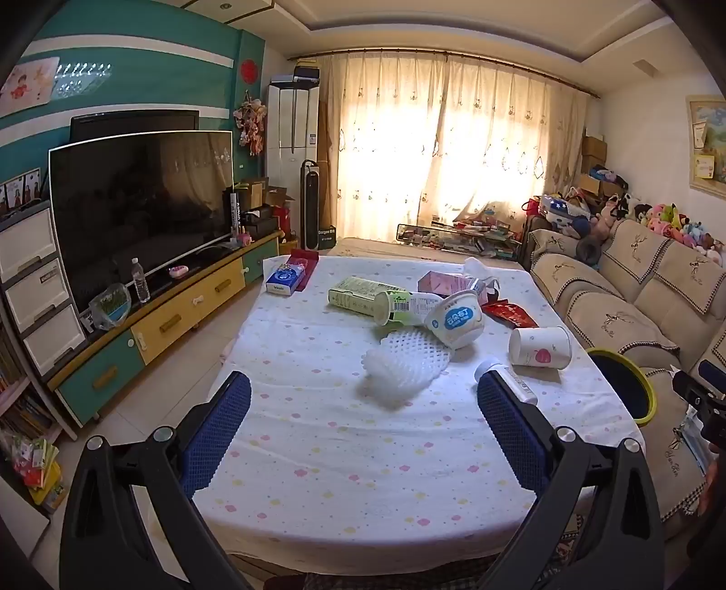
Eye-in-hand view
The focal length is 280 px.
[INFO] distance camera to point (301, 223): 8.6 feet
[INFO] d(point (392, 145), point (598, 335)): 8.5 feet
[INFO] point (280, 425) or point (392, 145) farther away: point (392, 145)
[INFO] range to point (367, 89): 7.8 feet
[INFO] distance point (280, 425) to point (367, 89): 10.5 feet
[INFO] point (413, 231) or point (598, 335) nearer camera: point (598, 335)
